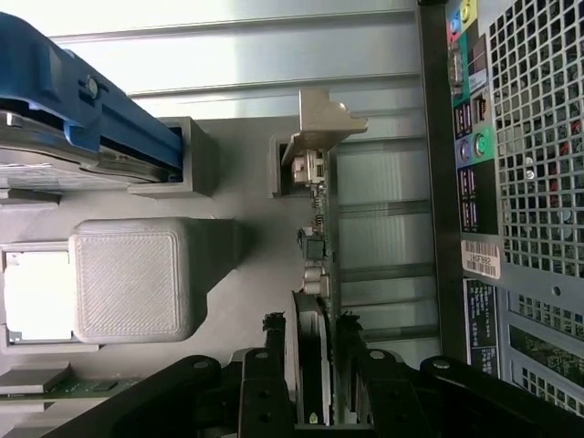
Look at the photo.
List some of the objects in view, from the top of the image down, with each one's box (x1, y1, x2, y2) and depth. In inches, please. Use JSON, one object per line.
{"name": "gray plastic box", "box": [69, 218, 237, 344], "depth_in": 3.1}
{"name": "green circuit board", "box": [0, 378, 141, 402], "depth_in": 8.1}

